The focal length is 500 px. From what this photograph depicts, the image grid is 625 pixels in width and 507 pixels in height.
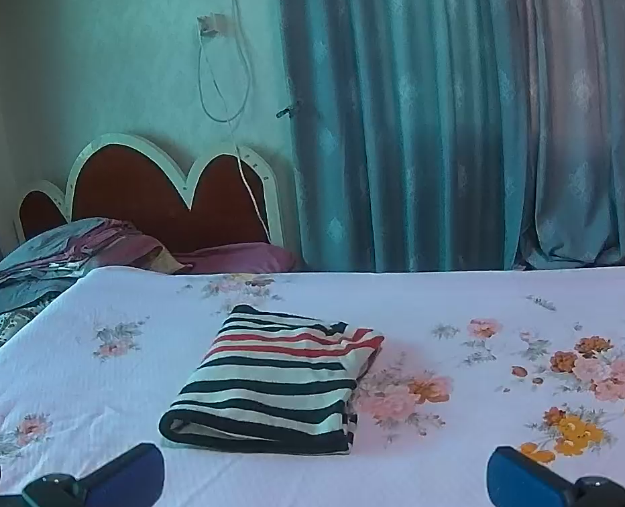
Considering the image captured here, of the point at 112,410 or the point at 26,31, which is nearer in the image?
the point at 112,410

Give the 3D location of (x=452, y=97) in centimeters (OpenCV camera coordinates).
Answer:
(50.5, -58.7, 173.3)

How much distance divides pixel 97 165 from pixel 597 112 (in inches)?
83.80

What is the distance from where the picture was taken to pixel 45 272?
1.664 meters

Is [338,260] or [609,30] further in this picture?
[338,260]

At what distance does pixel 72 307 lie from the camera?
0.919m

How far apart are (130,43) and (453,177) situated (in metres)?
1.537

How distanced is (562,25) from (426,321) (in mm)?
1426

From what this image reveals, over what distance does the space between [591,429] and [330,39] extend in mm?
1665

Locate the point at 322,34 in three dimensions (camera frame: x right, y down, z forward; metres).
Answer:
(0.030, -0.834, 1.767)

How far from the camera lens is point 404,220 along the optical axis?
1932 mm

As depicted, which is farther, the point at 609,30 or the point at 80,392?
the point at 609,30

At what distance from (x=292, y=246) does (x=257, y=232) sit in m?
0.164

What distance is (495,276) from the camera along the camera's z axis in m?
0.884

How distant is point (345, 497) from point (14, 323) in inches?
64.36

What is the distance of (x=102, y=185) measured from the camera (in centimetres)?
221.5

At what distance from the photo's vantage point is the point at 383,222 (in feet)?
6.386

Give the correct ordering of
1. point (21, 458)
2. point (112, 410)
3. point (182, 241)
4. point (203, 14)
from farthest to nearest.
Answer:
point (182, 241), point (203, 14), point (112, 410), point (21, 458)

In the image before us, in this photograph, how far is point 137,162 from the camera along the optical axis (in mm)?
2145

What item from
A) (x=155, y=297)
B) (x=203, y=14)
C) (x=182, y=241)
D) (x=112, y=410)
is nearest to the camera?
(x=112, y=410)

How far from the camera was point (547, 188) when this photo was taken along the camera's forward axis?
1.691 m

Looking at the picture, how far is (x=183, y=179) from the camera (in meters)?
2.122

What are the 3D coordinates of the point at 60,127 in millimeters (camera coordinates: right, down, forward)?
(-1256, -674, 2246)
